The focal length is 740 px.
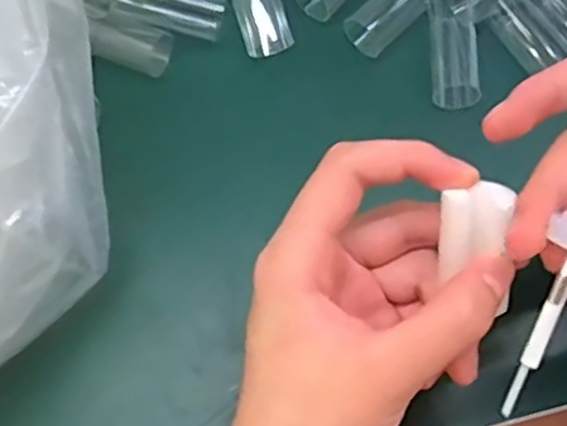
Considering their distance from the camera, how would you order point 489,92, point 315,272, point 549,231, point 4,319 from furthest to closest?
point 489,92
point 4,319
point 315,272
point 549,231

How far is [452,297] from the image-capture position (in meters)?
0.21

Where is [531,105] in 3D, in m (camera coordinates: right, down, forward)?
(0.074, -0.032, 0.219)

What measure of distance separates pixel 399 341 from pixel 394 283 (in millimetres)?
43

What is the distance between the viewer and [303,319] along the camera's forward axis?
23.1cm

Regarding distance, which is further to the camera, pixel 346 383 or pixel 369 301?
pixel 369 301

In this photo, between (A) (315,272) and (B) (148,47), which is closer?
(A) (315,272)

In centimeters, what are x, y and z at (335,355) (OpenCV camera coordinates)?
(1.6, 4.3, 22.6)

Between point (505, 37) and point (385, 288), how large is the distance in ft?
0.47

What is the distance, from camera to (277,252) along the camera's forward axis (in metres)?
0.24

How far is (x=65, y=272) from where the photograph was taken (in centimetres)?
27.4

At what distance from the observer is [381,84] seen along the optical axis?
0.34m

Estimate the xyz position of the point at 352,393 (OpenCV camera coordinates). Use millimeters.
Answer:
(21, 54, 223)

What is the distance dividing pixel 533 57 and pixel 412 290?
0.448 ft

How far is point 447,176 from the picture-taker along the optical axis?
0.23 meters

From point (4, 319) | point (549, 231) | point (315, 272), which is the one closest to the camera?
point (549, 231)

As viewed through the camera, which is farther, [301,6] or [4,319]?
[301,6]

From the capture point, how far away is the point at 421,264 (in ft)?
0.84

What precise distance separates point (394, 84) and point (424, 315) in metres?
0.15

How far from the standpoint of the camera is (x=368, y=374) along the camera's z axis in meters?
0.22

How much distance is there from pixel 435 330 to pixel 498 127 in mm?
64

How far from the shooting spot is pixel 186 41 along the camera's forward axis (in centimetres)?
34.3

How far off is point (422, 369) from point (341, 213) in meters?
0.05
